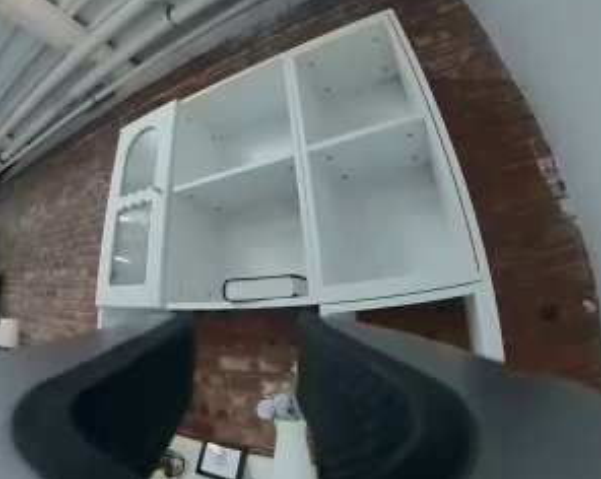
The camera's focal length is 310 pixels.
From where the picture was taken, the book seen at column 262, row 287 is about 0.64 m away.
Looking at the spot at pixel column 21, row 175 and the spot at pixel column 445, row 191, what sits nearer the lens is the spot at pixel column 445, row 191.
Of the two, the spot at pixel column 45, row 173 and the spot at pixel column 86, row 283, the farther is the spot at pixel column 45, row 173.
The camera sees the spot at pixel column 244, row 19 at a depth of 1.27 m.
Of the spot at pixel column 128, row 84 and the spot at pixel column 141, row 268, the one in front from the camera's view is the spot at pixel column 141, row 268.
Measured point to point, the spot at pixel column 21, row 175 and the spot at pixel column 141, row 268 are 2.90 m apart.
